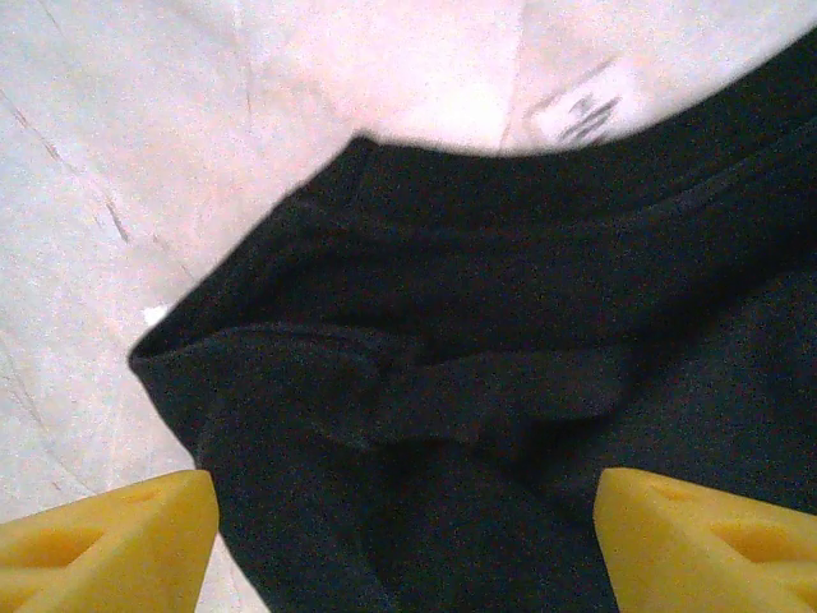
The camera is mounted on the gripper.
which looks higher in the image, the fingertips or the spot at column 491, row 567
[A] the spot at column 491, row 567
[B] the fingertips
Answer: B
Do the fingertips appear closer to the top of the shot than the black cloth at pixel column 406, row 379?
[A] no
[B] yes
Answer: A
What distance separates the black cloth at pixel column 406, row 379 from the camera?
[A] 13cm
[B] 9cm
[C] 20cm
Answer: A
